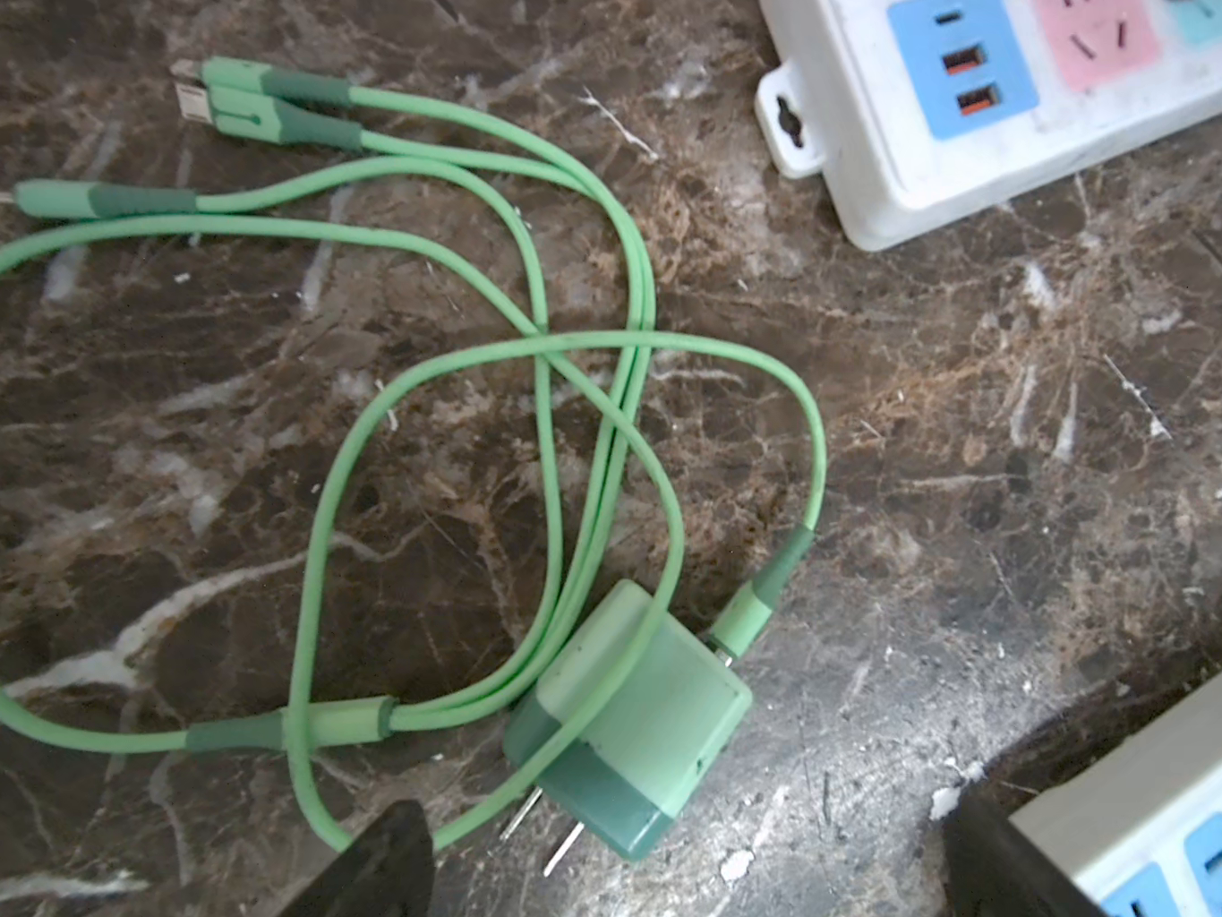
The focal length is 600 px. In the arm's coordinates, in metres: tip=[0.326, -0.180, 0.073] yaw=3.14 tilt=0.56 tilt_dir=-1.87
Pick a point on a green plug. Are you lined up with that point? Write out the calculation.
Green plug: at (636, 719)
Where the gripper would land: (650, 752)
Offset right in the image ≈ -0.002 m
Offset up in the image ≈ 0.007 m
Image right, in the arm's axes = (cos(yaw), sin(yaw)) = (cos(3.14), sin(3.14)) = (-1.000, 0.002)
Image up, in the arm's axes = (-sin(yaw), cos(yaw)) = (-0.002, -1.000)
Move = offset right × image right + offset up × image up = -0.002 × (-1.000, 0.002) + 0.007 × (-0.002, -1.000) = (0.002, -0.007) m
Goal = tip + move = (0.326, -0.180) + (0.002, -0.007) = (0.328, -0.187) m
Distance to move = √(0.002² + (-0.007)²) = 0.007 m
Lined up (within 0.02 m)? 0.007 < 0.02, so yes
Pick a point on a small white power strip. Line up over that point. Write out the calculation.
Small white power strip: at (1214, 795)
Where the gripper would land: (650, 752)
Offset right in the image ≈ 0.151 m
Offset up in the image ≈ -0.021 m
Image right, in the arm's axes = (cos(yaw), sin(yaw)) = (cos(3.14), sin(3.14)) = (-1.000, 0.002)
Image up, in the arm's axes = (-sin(yaw), cos(yaw)) = (-0.002, -1.000)
Move = offset right × image right + offset up × image up = 0.151 × (-1.000, 0.002) + (-0.021) × (-0.002, -1.000) = (-0.151, 0.021) m
Goal = tip + move = (0.326, -0.180) + (-0.151, 0.021) = (0.175, -0.159) m
Distance to move = √((-0.151)² + 0.021²) = 0.152 m
Lined up already (within 0.02 m)? 0.152 ≥ 0.02, so no
